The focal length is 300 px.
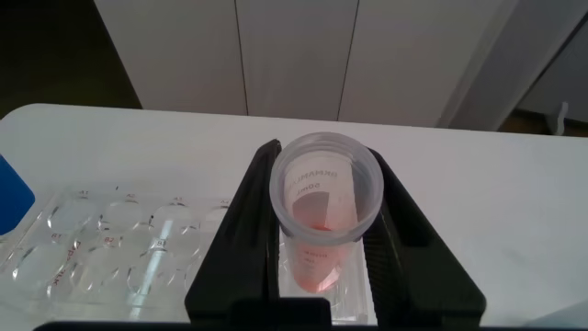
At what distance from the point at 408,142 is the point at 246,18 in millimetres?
832

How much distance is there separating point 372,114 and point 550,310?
3.119ft

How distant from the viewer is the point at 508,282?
0.831 ft

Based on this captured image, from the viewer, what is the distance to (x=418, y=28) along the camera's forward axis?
32.77 inches

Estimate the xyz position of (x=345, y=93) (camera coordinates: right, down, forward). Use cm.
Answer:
(22.9, -28.4, 118.6)

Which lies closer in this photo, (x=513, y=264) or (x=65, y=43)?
(x=513, y=264)

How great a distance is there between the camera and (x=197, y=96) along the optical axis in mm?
1149

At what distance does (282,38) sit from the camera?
103.2cm

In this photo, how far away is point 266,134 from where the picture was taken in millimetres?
362

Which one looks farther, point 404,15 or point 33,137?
point 404,15

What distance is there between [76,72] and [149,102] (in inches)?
40.62

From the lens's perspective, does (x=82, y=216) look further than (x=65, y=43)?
No

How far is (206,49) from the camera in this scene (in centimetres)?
103.3

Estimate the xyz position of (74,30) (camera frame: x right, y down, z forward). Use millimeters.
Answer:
(-1483, -927, 2040)

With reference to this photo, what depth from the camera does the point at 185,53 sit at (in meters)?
1.021

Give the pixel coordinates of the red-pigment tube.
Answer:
(323, 216)

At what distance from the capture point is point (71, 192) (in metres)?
0.306

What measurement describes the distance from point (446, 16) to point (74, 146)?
2.813 ft
